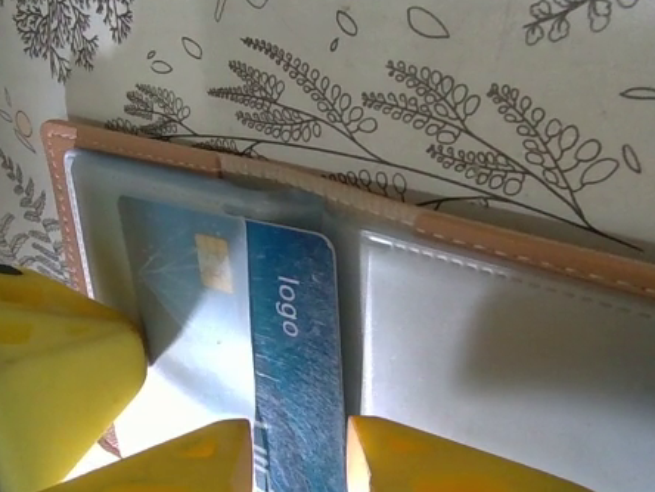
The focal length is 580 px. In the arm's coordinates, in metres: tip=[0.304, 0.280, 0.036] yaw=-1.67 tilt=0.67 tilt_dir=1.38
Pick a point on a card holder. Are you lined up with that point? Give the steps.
Card holder: at (602, 370)
Going straight down, the gripper lands at: (362, 385)
Error right in the image ≈ 0.038 m
Error up in the image ≈ 0.020 m
Image right, in the arm's axes = (cos(yaw), sin(yaw)) = (cos(-1.67), sin(-1.67)) = (-0.099, -0.995)
Image up, in the arm's axes = (-sin(yaw), cos(yaw)) = (0.995, -0.099)
Move = error right × image right + error up × image up = 0.038 × (-0.099, -0.995) + 0.020 × (0.995, -0.099) = (0.016, -0.040) m
New position = tip + move = (0.304, 0.280) + (0.016, -0.040) = (0.320, 0.240) m
Distance to move = √(0.016² + (-0.040)²) = 0.043 m
Lined up (within 0.02 m)? 0.043 ≥ 0.02, so no
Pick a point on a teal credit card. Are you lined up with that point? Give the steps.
Teal credit card: at (235, 291)
Going straight down, the gripper lands at: (362, 385)
Error right in the image ≈ -0.028 m
Error up in the image ≈ 0.012 m
Image right, in the arm's axes = (cos(yaw), sin(yaw)) = (cos(-1.67), sin(-1.67)) = (-0.099, -0.995)
Image up, in the arm's axes = (-sin(yaw), cos(yaw)) = (0.995, -0.099)
Move = error right × image right + error up × image up = -0.028 × (-0.099, -0.995) + 0.012 × (0.995, -0.099) = (0.015, 0.027) m
New position = tip + move = (0.304, 0.280) + (0.015, 0.027) = (0.319, 0.307) m
Distance to move = √(0.015² + 0.027²) = 0.031 m
Lined up (within 0.02 m)? 0.031 ≥ 0.02, so no
